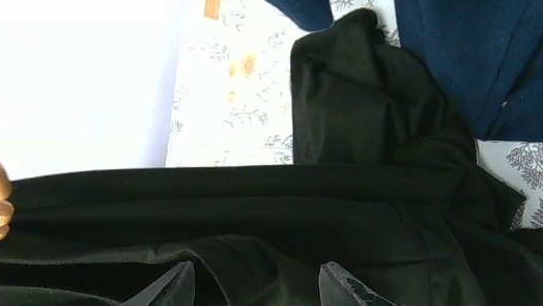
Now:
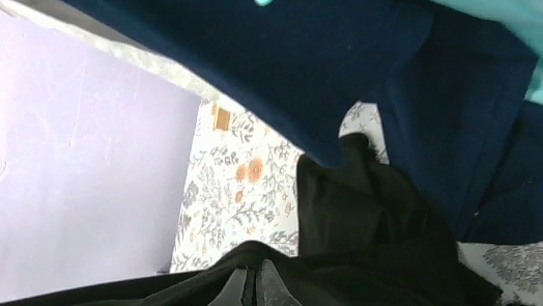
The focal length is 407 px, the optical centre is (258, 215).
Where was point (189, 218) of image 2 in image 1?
[180, 124]
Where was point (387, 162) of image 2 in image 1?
[398, 44]
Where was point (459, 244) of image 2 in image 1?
[479, 143]
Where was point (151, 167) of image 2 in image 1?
[137, 67]
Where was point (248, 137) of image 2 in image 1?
[239, 26]
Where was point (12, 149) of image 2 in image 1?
out of view
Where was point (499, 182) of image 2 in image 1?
[540, 60]
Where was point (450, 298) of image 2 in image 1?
[462, 206]
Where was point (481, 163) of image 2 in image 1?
[518, 36]
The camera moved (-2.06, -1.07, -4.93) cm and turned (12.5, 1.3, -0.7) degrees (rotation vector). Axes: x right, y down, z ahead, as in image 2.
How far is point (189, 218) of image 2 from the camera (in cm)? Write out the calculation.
Match in image 1: (180, 124)
Lens distortion: small
Corrected for the turn = (180, 124) rotated by (-12.5, -1.3, 0.7) degrees = (173, 213)
Shift in x = 173 - 189 = -16 px
Pixels from centre = 173 - 258 = -85 px
Depth = (focal length * move right - pixels from centre * move ahead) / shift = (407 * (-2.06) - (-85) * (-4.93)) / (-16) = (-838.42 - 419.05) / (-16) = -1257.47 / (-16) = 78.6 cm
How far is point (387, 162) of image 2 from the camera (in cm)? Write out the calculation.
Match in image 1: (398, 44)
Lens distortion: small
Corrected for the turn = (398, 44) rotated by (-12.5, -1.3, 0.7) degrees = (381, 143)
Shift in y = 143 - 162 = -19 px
Pixels from centre = 143 - 215 = -72 px
Depth = (focal length * move down - pixels from centre * move ahead) / shift = (407 * (-1.07) - (-72) * (-4.93)) / (-19) = (-435.49 - 354.96) / (-19) = -790.45 / (-19) = 41.6 cm
